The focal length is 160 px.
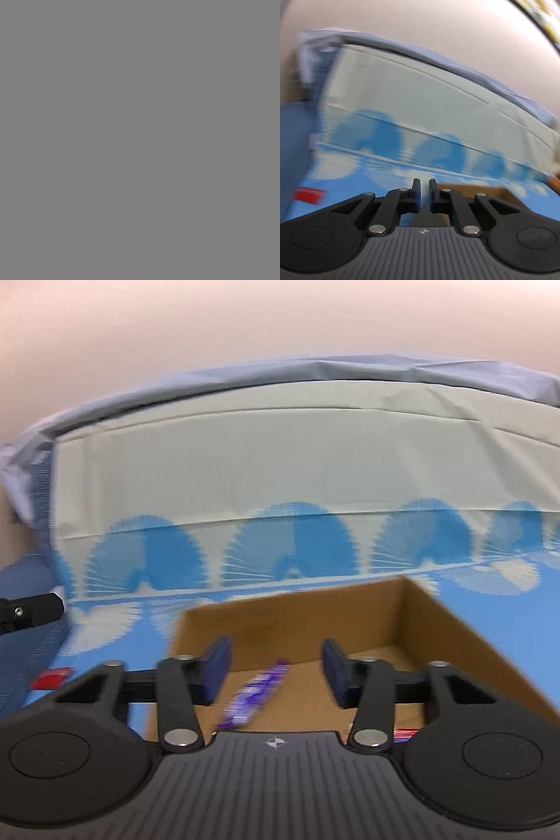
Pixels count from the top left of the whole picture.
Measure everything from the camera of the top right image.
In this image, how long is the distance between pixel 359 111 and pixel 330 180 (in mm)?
251

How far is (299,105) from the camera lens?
426 mm

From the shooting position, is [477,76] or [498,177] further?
[498,177]

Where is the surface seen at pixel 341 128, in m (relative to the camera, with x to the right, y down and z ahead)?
(-0.274, -0.041, 0.506)

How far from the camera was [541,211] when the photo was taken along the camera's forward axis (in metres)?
0.58

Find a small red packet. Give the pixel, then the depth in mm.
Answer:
(310, 195), 318 mm

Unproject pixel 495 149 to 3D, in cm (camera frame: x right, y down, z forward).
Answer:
(38.7, 4.6, 75.2)

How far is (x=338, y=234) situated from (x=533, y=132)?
110.4 cm

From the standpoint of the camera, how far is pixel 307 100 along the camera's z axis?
44.3 cm

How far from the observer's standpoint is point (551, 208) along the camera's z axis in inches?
24.40

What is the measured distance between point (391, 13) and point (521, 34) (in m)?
0.88

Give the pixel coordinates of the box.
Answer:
(483, 190)

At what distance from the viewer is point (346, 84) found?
48.7cm

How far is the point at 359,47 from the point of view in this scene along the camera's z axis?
0.48 meters

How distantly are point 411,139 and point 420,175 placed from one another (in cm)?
14.0

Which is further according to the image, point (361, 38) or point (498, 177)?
point (498, 177)

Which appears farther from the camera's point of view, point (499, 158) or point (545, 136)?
point (545, 136)

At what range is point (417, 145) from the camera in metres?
0.61

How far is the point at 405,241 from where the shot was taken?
0.171 feet
